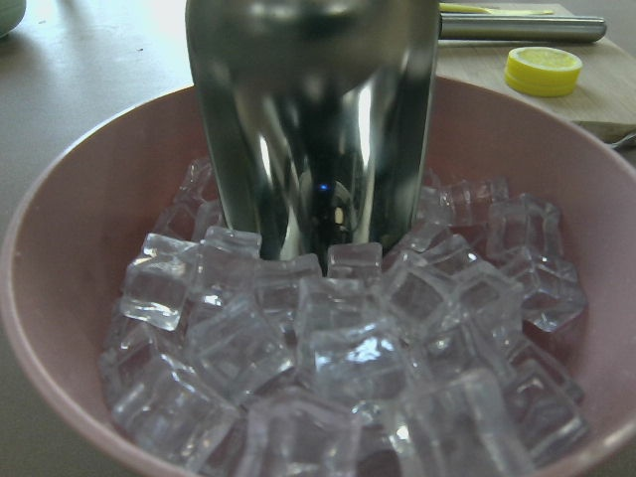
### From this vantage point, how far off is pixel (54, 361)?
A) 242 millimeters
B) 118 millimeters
B

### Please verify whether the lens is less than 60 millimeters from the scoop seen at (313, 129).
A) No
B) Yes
A

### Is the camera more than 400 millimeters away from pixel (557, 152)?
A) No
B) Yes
A

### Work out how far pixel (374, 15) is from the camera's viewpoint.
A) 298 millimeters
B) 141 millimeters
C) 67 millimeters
B

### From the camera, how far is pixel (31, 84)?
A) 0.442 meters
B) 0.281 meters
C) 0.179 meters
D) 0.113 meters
A

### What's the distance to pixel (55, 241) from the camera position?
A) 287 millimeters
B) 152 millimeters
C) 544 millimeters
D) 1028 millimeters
B

